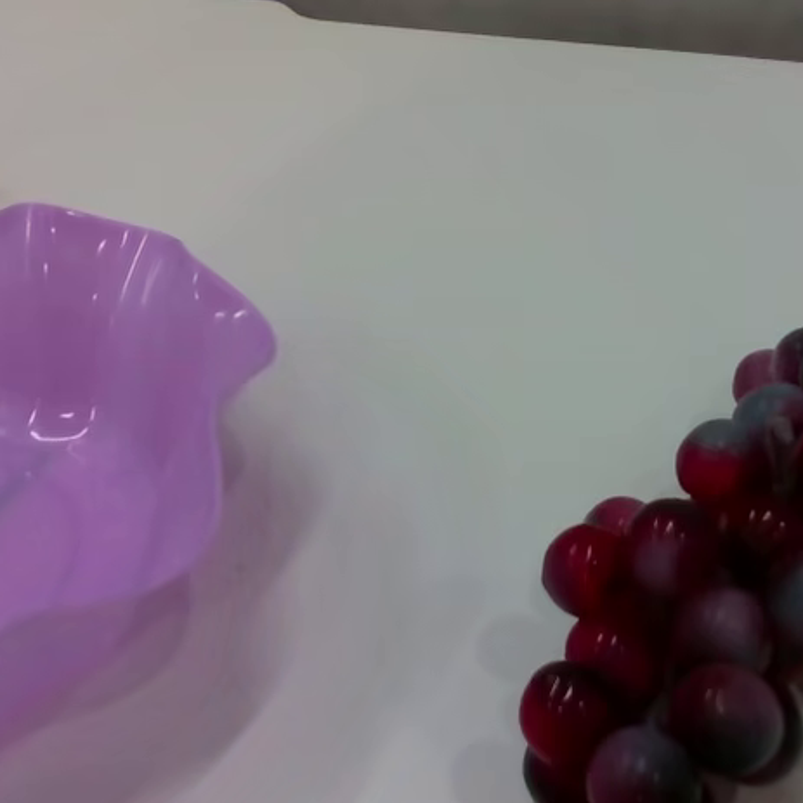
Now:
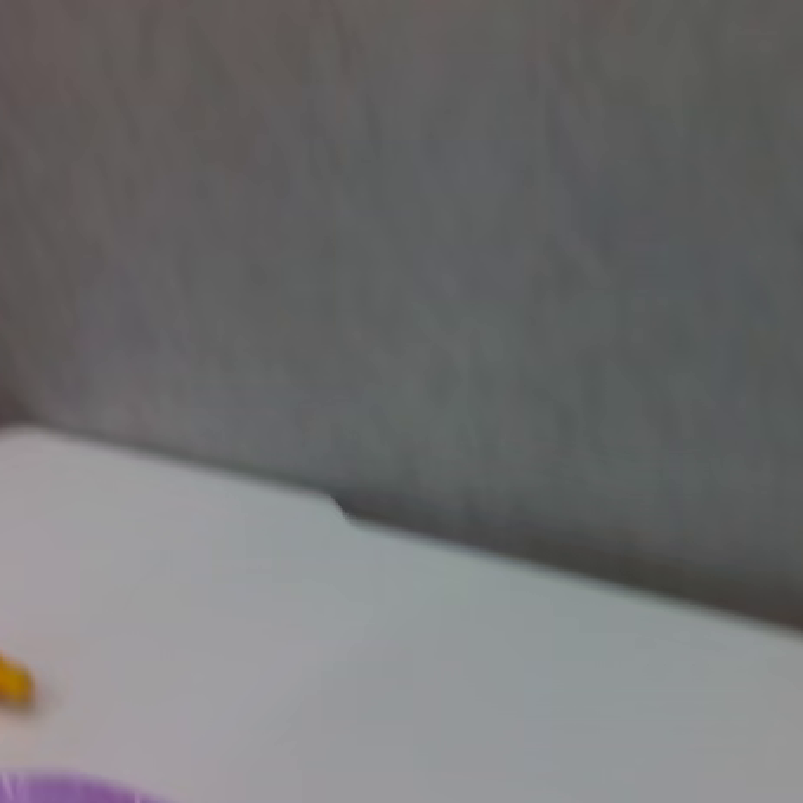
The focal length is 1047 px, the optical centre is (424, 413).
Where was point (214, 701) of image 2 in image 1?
[177, 185]
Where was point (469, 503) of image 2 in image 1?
out of view
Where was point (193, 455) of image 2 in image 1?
out of view
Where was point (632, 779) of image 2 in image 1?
[651, 210]
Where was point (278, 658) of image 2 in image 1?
[243, 143]
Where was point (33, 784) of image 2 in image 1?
out of view
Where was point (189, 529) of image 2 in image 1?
[120, 38]
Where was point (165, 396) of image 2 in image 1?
out of view
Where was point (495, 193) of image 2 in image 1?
out of view
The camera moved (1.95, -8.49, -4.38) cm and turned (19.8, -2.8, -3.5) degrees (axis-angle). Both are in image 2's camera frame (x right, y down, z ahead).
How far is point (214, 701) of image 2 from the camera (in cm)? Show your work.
Same point in image 1: (177, 185)
Lens distortion: small
Without the rotation = (177, 185) rotated by (-19.8, 2.8, 3.5) degrees = (237, 539)
Disparity in y = 539 - 701 = -162 px
Pixels from centre = 539 - 413 = 126 px
Depth = (focal length * move down - pixels from centre * move ahead) / disparity = (1047 * (-8.49) - 126 * (-4.38)) / (-162) = (-8889.03 - (-551.88)) / (-162) = -8337.15 / (-162) = 51.5 cm
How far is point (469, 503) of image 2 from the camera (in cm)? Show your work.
Same point in image 1: out of view, so can't triangulate
Depth by eye ≈ 66.8 cm
